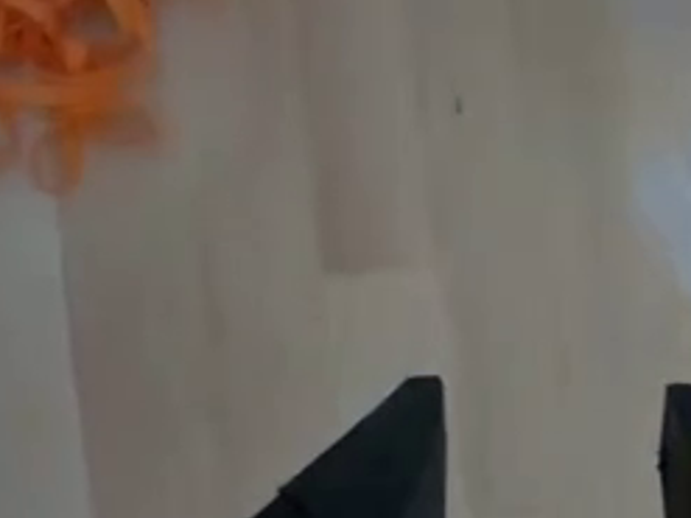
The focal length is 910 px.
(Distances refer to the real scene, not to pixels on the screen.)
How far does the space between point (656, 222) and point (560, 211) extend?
0.144ft

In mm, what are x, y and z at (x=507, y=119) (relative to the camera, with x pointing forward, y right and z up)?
(349, 64, 55)

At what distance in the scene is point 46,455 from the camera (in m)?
0.31

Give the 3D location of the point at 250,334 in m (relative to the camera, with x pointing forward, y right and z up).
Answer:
(0.322, -0.032, -0.026)

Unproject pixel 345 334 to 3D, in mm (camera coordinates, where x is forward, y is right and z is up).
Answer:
(330, 1, -27)

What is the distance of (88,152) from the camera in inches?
12.34

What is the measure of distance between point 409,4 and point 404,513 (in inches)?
11.57

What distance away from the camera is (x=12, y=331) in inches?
12.04

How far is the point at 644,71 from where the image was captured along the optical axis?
36.4 cm

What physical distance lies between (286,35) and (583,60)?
0.393 ft

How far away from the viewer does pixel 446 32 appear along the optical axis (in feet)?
1.13

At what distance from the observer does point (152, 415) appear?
1.029ft

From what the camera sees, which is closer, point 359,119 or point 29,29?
point 29,29

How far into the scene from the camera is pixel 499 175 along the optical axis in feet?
1.14

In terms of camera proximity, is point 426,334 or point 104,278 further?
point 426,334

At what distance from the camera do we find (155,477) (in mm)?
313

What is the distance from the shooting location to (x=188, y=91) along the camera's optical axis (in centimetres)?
32.2

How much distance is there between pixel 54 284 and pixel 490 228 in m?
0.16

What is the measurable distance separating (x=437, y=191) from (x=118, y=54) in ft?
0.40

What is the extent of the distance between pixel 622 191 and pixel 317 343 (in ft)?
0.46
